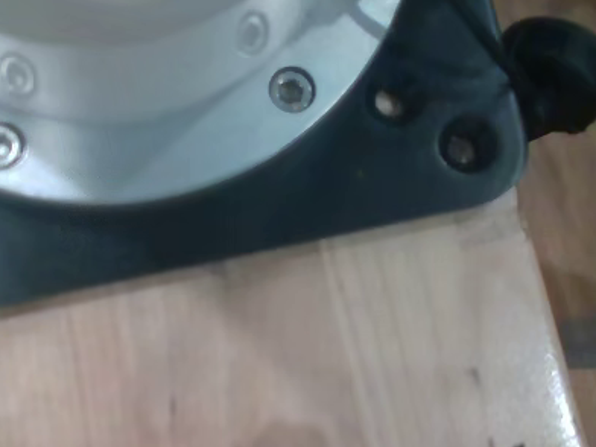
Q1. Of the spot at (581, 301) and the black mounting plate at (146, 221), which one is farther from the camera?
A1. The spot at (581, 301) lies farther out.

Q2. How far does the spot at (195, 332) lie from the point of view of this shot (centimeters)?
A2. It's roughly 17.7 centimeters from the lens.

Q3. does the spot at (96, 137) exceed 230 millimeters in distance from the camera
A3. no

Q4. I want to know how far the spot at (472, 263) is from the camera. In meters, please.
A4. It's about 0.187 meters away.

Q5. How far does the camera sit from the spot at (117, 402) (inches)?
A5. Its depth is about 6.8 inches.

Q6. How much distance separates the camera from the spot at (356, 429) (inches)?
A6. Looks like 7.0 inches.

